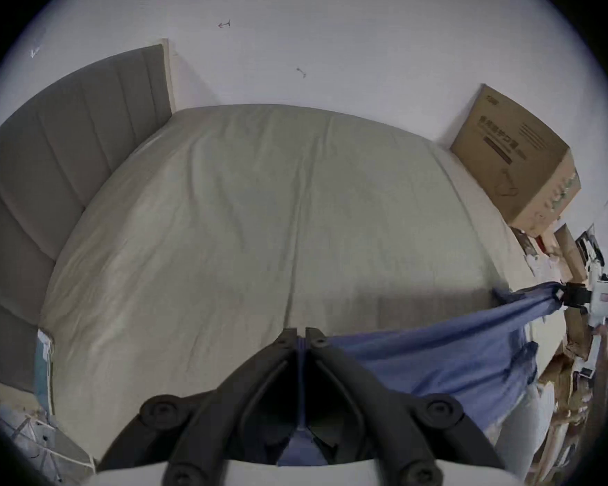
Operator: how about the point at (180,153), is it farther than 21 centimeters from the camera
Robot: yes
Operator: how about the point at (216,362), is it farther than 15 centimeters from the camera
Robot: yes
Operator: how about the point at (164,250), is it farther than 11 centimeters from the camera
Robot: yes
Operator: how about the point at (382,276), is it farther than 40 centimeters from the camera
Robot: no
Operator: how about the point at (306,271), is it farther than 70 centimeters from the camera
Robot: no
